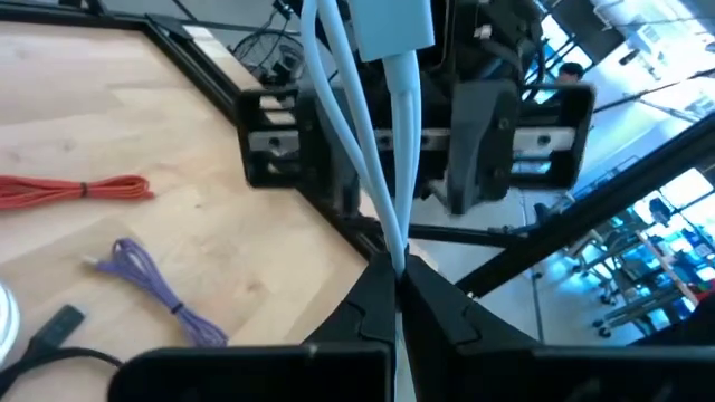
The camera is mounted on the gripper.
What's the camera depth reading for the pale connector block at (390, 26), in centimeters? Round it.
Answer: 8
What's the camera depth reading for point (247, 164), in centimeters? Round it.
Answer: 21
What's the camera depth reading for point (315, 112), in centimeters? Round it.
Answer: 17
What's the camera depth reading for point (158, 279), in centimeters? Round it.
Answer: 37
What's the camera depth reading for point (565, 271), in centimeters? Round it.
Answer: 479
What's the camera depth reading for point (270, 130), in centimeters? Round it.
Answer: 20
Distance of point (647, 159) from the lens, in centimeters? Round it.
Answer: 48
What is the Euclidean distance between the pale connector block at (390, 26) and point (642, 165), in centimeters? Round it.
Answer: 55
